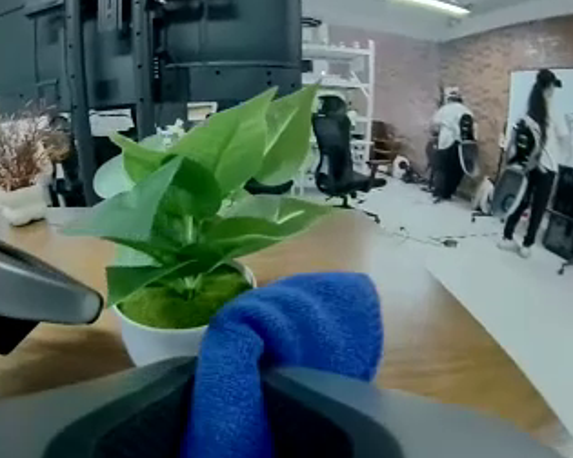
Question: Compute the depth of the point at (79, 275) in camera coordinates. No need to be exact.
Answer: It's 30 centimetres away.

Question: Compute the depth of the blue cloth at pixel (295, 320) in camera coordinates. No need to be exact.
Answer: It's 10 centimetres away.

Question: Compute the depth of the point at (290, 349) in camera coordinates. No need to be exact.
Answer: It's 10 centimetres away.

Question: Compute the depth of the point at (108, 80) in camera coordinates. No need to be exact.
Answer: It's 66 centimetres away.

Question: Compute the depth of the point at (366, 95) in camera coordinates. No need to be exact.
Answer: It's 327 centimetres away.

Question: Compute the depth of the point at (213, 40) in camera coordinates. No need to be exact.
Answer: It's 70 centimetres away.

